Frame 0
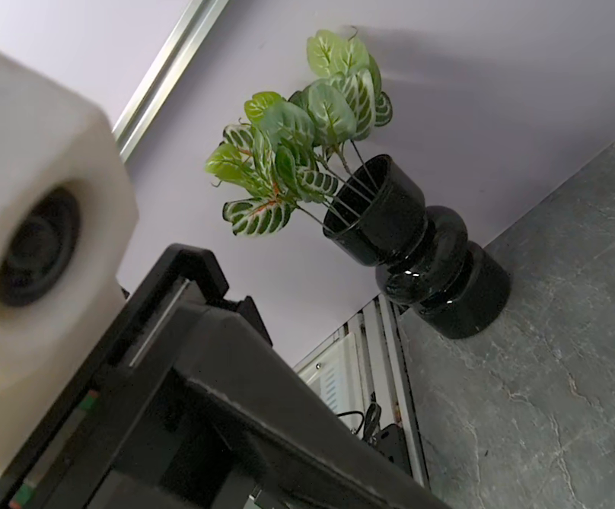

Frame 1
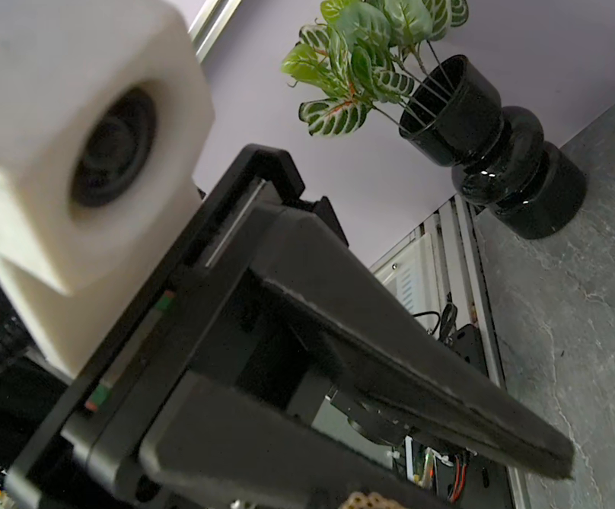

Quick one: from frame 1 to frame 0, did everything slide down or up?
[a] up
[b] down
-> [b]
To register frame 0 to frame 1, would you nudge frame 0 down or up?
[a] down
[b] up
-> [b]
